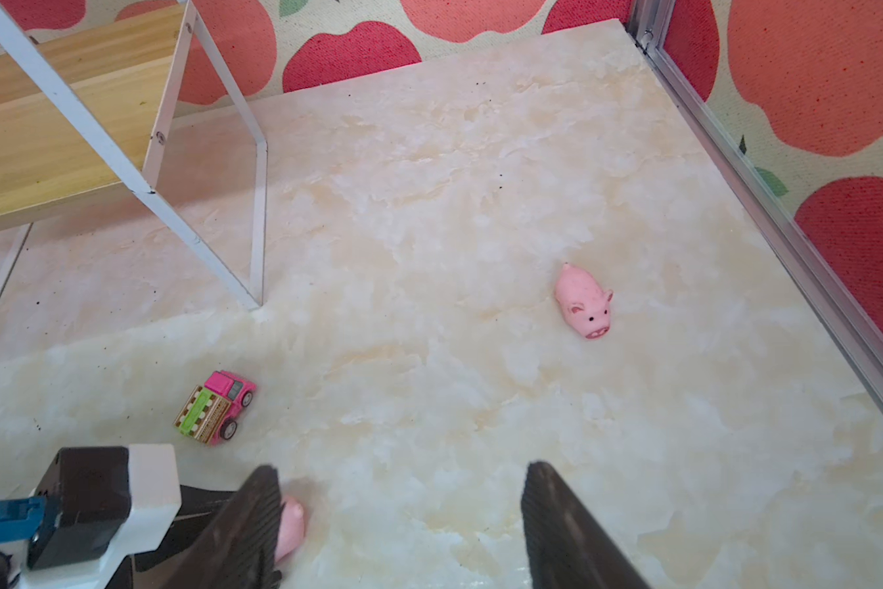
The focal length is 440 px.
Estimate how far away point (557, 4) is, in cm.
52.9
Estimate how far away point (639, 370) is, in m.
0.298
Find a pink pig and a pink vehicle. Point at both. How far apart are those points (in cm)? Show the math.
Pink pig: pixel (580, 295), depth ≈ 30.8 cm
Pink vehicle: pixel (217, 402), depth ≈ 30.6 cm
Difference in the image plane ≈ 26.3 cm
Depth difference = 30.8 − 30.6 = 0.2 cm
Straight-line distance = √(difference in the image plane² + depth difference²) = √(26.3² + 0.2²) = 26.3 cm
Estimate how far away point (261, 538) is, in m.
0.081
